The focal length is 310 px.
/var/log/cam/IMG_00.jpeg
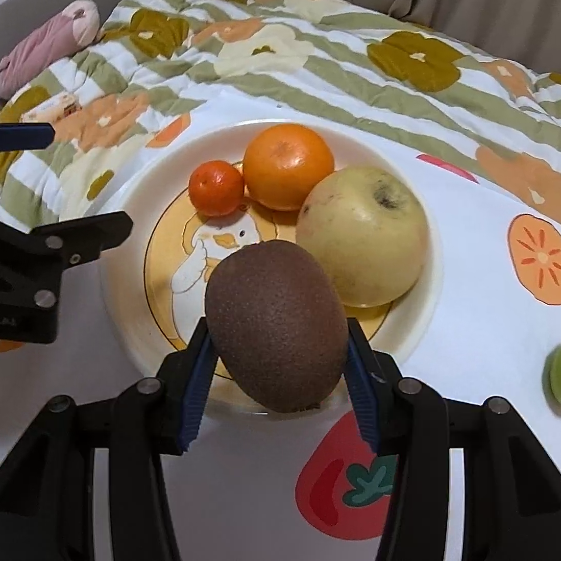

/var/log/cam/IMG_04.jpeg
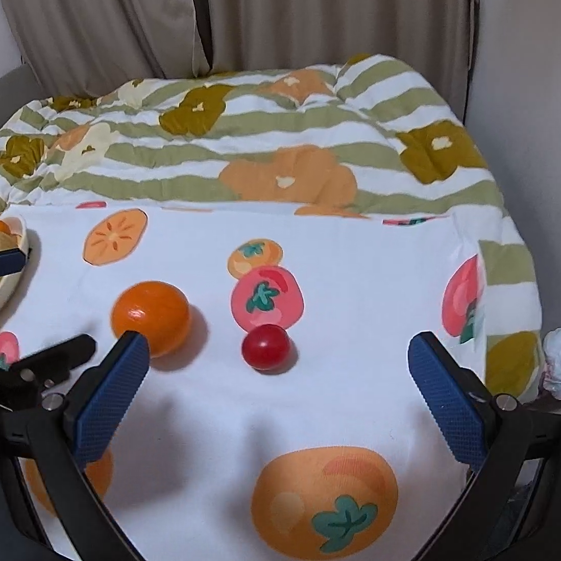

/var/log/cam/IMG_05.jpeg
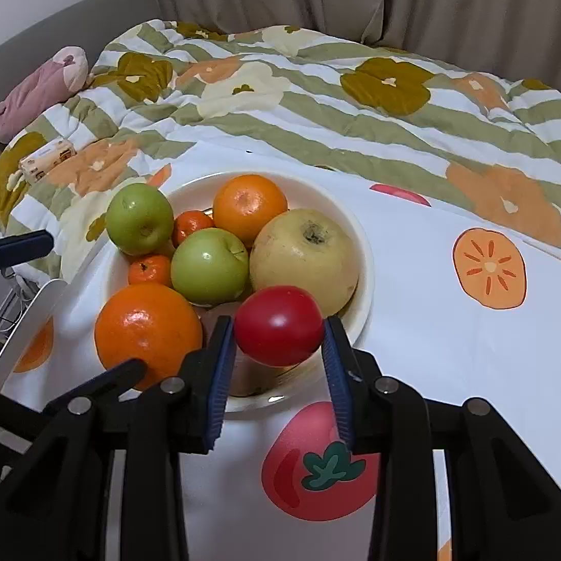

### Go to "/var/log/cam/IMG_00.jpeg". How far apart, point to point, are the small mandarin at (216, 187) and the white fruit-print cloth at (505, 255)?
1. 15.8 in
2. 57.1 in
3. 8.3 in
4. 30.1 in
3. 8.3 in

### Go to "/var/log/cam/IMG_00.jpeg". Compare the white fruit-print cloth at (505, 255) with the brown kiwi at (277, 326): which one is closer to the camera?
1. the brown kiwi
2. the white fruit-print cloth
1. the brown kiwi

